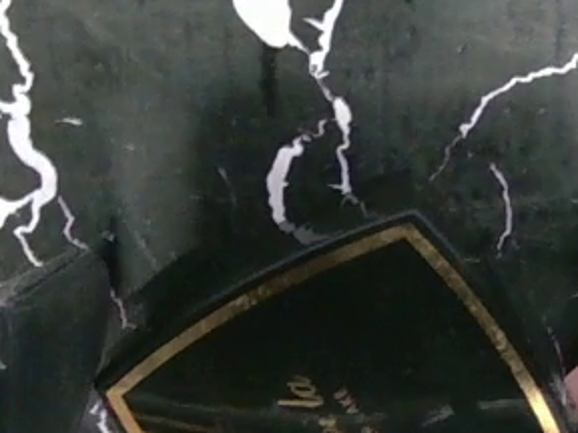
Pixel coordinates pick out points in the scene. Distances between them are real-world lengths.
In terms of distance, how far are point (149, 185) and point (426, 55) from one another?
0.052 meters

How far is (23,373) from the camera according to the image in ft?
0.396

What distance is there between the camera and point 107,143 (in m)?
0.149

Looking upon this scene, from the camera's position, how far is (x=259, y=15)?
139mm

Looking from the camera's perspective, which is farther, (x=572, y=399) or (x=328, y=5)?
(x=572, y=399)

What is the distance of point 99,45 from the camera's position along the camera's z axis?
0.143 meters

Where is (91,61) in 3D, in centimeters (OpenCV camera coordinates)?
(-3.1, -2.5, 14.4)

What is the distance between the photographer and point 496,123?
142mm

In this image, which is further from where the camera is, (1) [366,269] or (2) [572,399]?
(2) [572,399]

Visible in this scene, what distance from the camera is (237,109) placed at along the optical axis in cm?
14.5

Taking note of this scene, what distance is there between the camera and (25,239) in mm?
158

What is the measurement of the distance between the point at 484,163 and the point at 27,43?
77 millimetres

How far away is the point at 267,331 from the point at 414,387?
2.5 centimetres

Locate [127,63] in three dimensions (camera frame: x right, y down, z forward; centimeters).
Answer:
(-2.6, -2.5, 14.4)

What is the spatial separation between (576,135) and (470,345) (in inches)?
1.56

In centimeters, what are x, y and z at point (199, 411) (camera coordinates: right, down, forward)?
(-1.4, 3.1, 14.5)

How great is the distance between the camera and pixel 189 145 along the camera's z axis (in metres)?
0.148

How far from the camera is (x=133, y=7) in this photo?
0.459 ft

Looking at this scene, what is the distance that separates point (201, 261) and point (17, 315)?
43mm

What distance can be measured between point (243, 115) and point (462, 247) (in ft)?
0.146
